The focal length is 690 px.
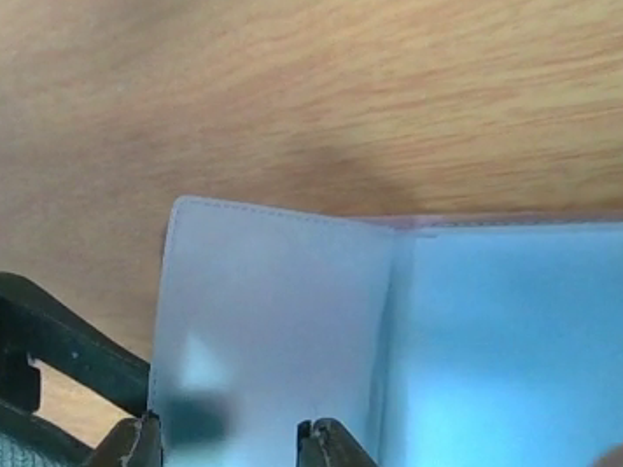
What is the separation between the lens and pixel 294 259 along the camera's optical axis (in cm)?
13.8

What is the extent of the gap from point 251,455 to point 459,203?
0.08m

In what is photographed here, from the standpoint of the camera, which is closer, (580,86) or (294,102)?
(580,86)

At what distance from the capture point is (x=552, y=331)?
138 mm

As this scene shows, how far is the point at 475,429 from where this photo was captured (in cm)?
14.5

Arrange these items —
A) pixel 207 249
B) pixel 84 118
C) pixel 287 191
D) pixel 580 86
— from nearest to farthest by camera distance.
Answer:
1. pixel 207 249
2. pixel 580 86
3. pixel 287 191
4. pixel 84 118

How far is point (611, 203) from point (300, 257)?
6.4cm

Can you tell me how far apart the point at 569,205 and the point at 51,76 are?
23.2cm

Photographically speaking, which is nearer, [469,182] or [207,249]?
[207,249]

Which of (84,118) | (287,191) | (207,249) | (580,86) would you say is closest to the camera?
(207,249)

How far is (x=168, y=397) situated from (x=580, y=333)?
78mm

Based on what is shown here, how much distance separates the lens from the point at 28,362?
0.17 m

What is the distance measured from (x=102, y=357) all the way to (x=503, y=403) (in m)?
0.09

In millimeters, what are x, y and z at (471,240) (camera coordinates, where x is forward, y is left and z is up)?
(152, -34, -1)

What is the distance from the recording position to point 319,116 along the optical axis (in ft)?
0.65

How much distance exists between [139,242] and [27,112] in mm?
112

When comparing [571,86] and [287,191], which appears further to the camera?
[287,191]

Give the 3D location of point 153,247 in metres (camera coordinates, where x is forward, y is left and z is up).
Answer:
(0.237, 0.056, -0.005)

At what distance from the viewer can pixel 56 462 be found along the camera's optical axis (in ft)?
0.34

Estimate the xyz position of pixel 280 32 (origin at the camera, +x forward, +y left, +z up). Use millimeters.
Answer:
(211, 10, 62)

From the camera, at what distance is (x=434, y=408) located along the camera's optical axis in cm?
15.1

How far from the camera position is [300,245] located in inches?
5.49

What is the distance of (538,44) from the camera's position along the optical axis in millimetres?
161
